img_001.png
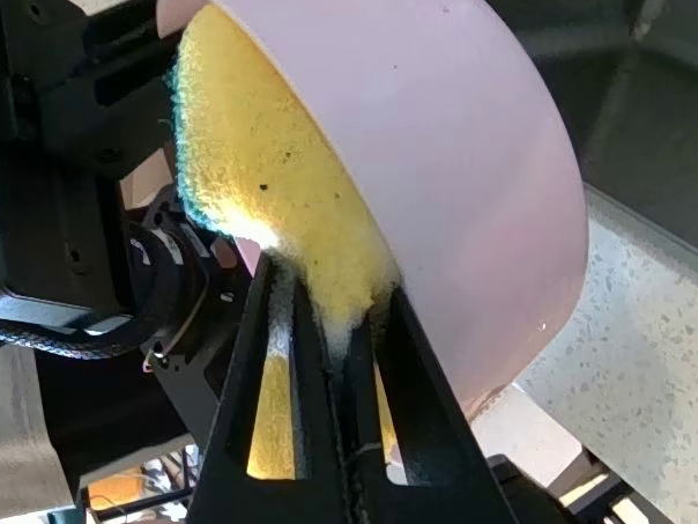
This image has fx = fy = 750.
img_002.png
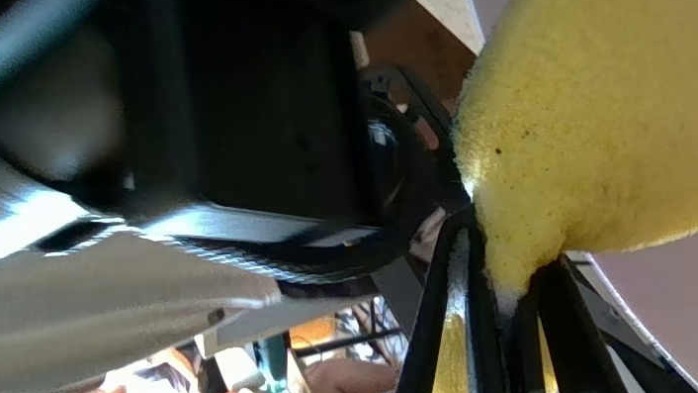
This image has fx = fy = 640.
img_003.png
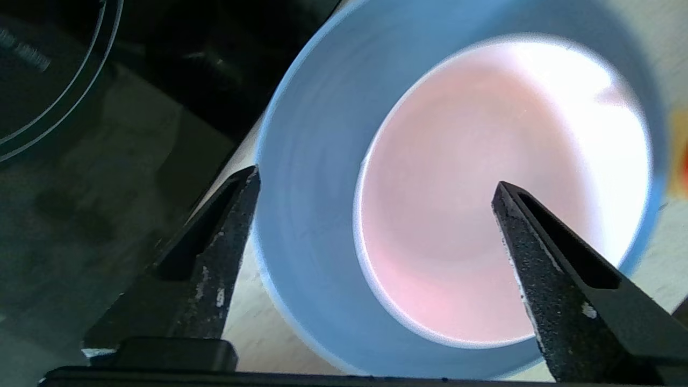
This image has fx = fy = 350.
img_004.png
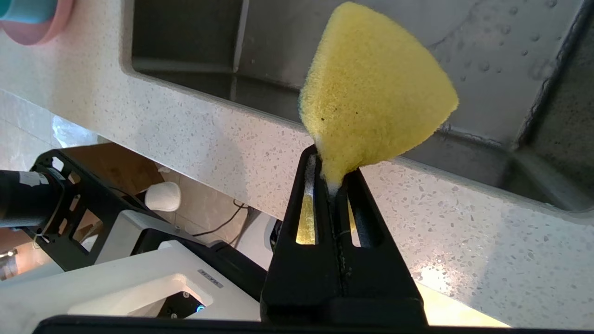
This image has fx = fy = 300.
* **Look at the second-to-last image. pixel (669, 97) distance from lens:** 181 mm
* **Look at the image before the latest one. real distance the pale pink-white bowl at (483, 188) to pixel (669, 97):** 108 mm
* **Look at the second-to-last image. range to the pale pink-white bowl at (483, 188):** 177 mm
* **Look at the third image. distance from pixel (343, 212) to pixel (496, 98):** 92 mm
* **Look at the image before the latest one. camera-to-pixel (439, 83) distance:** 161 mm
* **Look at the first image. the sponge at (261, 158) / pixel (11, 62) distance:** 101 mm
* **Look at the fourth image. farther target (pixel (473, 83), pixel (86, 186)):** Pixel (86, 186)
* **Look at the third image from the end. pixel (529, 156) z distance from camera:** 110 mm
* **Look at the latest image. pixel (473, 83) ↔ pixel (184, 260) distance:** 461 mm
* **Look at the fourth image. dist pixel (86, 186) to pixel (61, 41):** 224 mm
